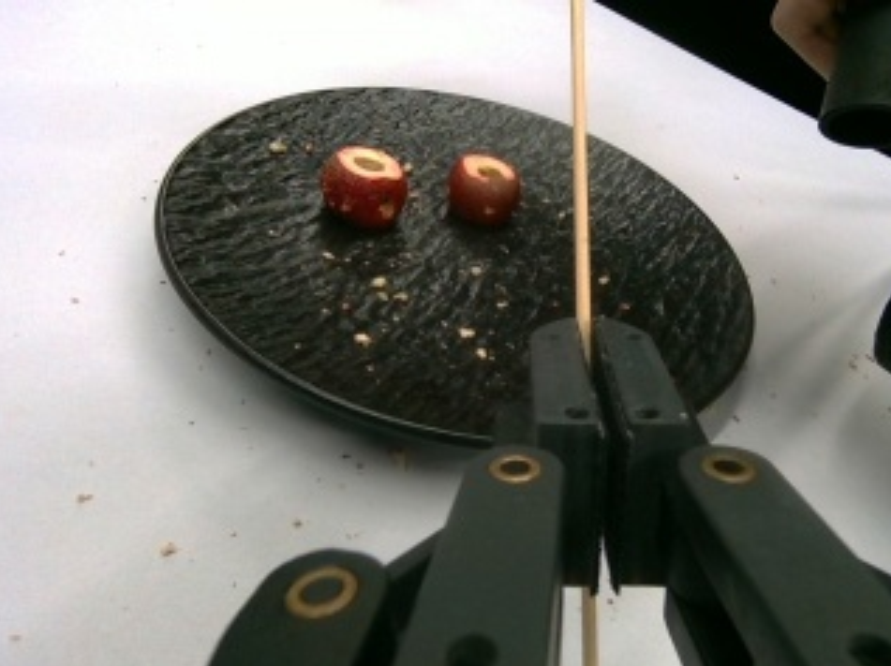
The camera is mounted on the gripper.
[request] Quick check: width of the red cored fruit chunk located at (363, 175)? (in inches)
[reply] About 1.1 in
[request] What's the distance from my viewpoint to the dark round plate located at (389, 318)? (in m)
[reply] About 0.188 m
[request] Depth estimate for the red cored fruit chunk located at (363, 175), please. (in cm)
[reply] About 20.9 cm
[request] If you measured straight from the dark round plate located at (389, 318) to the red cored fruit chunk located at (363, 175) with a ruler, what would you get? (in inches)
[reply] About 2.2 in
